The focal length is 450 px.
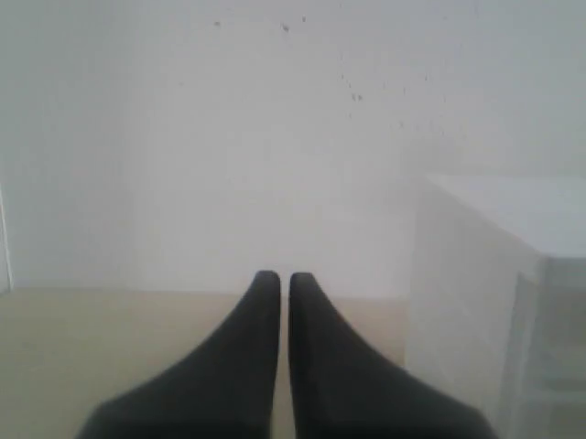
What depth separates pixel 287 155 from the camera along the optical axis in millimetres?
570

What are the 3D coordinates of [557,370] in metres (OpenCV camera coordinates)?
(0.180, 0.116, 0.308)

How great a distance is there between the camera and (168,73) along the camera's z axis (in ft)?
1.788

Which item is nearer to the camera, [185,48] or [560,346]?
[560,346]

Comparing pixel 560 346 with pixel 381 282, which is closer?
pixel 560 346

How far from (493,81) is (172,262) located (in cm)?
46.2

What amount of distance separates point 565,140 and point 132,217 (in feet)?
1.808

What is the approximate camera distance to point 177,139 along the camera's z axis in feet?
1.840

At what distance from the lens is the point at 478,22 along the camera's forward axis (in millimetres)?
533

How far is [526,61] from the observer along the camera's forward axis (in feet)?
1.777

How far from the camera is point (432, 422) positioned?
0.049 metres

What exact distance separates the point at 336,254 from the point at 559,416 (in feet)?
1.083

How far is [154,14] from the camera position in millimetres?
532

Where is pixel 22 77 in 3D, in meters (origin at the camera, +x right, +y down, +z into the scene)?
(-0.322, -0.146, 0.546)

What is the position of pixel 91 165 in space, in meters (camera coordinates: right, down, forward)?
(-0.250, -0.043, 0.566)

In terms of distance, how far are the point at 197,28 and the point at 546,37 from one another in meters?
0.411

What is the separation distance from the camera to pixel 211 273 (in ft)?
1.978

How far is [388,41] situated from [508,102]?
0.541 feet

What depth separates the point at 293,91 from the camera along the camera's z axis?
55.2 cm

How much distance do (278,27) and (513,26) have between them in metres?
0.275
